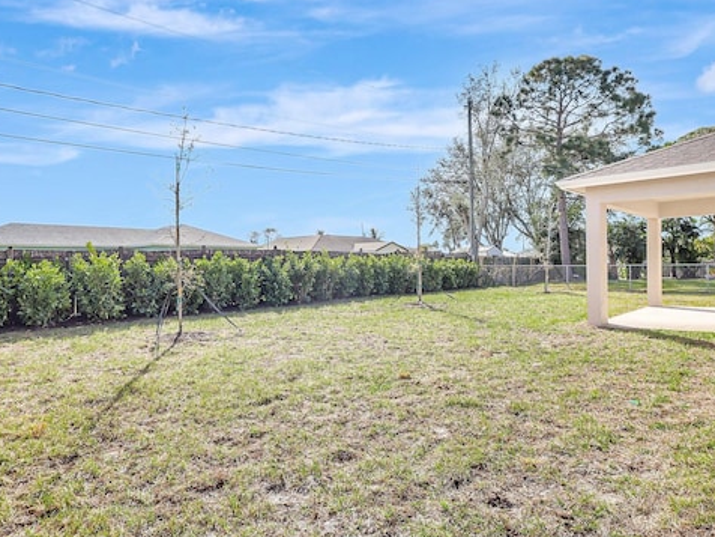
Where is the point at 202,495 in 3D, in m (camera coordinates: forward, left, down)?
(2.66, 0.90, 1.31)

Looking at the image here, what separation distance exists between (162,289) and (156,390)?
534cm

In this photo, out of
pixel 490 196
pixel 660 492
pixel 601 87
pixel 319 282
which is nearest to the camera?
pixel 660 492

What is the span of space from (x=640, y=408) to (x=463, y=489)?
2391 mm

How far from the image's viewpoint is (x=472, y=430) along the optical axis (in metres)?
3.63

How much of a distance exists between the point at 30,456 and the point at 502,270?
790 inches

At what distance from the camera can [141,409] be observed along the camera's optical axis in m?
3.98

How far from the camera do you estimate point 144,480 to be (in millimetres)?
2813

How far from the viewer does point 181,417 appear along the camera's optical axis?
12.6ft

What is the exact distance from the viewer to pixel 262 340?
6945 millimetres

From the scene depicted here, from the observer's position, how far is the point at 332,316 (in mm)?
9773

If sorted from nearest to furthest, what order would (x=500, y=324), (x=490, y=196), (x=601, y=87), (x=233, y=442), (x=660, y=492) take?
(x=660, y=492), (x=233, y=442), (x=500, y=324), (x=601, y=87), (x=490, y=196)

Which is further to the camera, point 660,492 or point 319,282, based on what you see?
point 319,282

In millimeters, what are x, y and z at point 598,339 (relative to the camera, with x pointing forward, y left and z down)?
(7435, -3713, 1099)

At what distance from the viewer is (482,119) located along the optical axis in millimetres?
25712

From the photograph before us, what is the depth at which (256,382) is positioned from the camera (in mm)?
4752

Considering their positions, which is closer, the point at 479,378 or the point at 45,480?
the point at 45,480

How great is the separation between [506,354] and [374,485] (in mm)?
3927

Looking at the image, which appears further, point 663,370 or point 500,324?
point 500,324

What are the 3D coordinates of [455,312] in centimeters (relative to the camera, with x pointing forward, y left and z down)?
(1061, -218, 98)

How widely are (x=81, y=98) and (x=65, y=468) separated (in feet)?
52.6

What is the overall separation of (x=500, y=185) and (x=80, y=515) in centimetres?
3079

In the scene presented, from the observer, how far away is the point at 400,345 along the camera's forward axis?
6818mm
